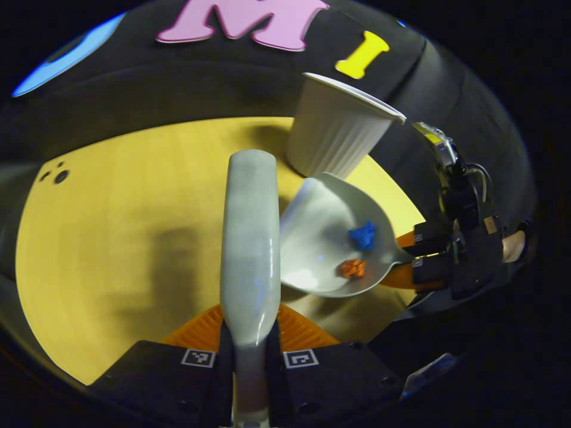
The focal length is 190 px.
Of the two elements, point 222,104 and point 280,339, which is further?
point 222,104

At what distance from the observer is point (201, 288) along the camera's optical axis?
0.620ft

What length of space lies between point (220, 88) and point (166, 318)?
513 mm

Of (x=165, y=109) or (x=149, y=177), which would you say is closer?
(x=149, y=177)

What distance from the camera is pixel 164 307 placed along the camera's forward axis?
0.159m

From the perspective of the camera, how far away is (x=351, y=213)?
284 millimetres

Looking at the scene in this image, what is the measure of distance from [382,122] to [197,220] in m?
0.324

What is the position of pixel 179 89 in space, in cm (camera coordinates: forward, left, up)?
(28.9, 21.7, 32.6)

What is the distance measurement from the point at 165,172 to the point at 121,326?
278mm

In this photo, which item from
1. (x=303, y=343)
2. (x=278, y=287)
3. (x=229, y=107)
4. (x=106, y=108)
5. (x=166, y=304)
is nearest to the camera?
(x=303, y=343)

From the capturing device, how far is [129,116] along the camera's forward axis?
27.2 cm

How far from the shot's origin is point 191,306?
0.564ft

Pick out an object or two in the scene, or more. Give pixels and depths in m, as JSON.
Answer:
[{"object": "broom", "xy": [250, 237], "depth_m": 0.115}]

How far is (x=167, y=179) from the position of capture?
258mm

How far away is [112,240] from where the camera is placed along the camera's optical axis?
6.82 inches

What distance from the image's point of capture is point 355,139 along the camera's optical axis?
0.899ft

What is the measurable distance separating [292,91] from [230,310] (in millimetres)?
548

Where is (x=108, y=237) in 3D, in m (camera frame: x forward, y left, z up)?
(0.172, 0.236, -0.036)
